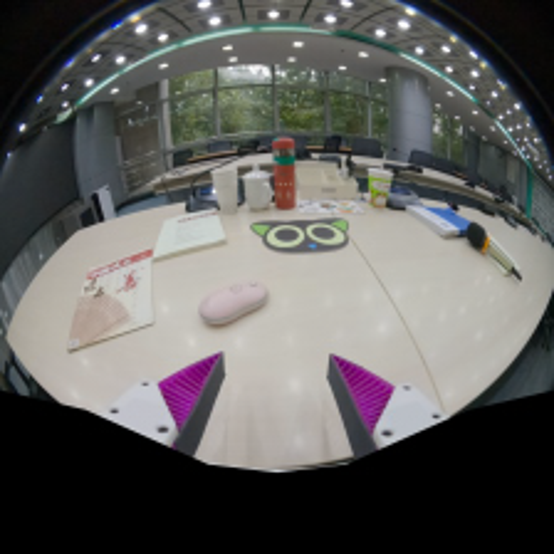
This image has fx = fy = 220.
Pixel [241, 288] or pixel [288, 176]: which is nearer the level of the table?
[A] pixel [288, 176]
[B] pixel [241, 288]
B
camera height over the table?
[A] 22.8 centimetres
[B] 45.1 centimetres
A
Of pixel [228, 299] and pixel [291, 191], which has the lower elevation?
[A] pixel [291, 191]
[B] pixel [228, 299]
B
